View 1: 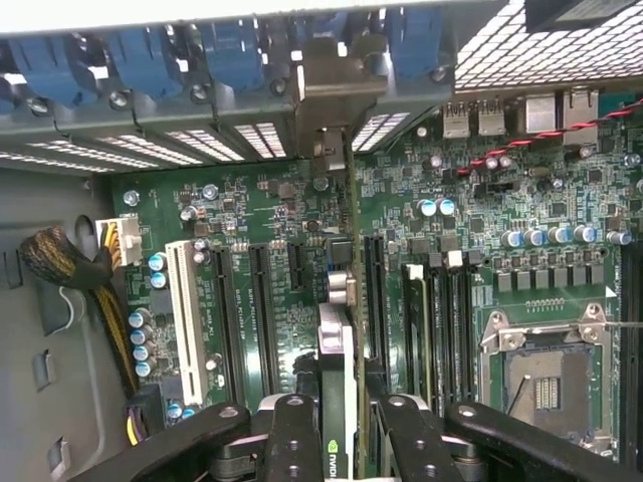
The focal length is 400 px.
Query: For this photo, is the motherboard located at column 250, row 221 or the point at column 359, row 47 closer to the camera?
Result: I'd say the point at column 359, row 47.
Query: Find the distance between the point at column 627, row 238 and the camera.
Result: Estimated at 214 mm.
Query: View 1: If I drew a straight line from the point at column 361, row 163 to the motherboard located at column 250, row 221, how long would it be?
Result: Looks like 67 mm.
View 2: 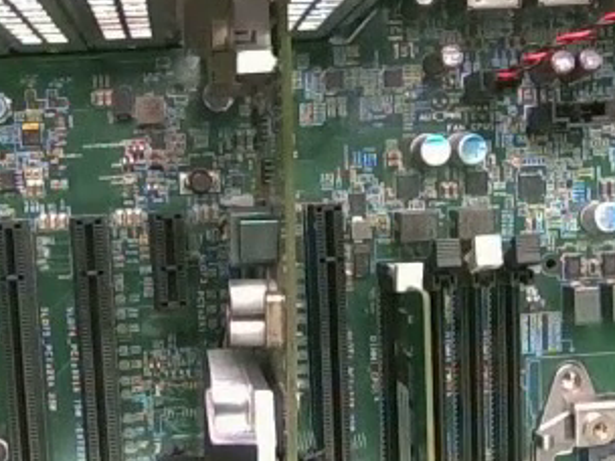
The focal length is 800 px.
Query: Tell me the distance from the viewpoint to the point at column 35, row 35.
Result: The depth is 180 mm.
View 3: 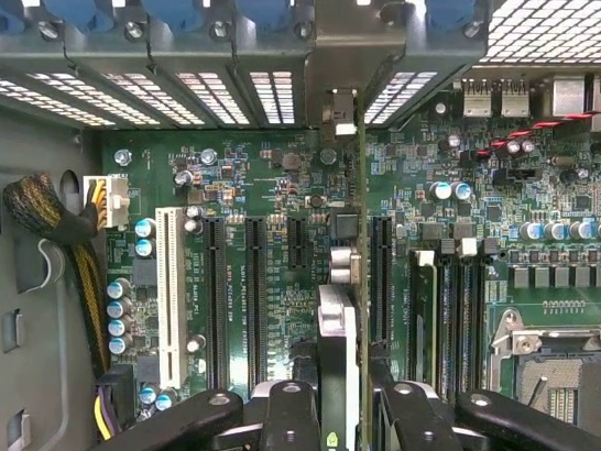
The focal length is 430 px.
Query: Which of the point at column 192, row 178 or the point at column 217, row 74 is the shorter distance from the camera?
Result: The point at column 217, row 74, it seems.
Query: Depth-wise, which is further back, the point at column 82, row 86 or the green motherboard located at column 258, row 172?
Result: The green motherboard located at column 258, row 172 is farther.
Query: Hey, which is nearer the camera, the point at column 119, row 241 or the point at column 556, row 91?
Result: Should be the point at column 556, row 91.
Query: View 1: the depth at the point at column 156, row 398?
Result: 214 mm, roughly.
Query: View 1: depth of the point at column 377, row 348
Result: Roughly 218 mm.
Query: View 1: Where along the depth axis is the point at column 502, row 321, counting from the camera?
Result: 222 mm or so.
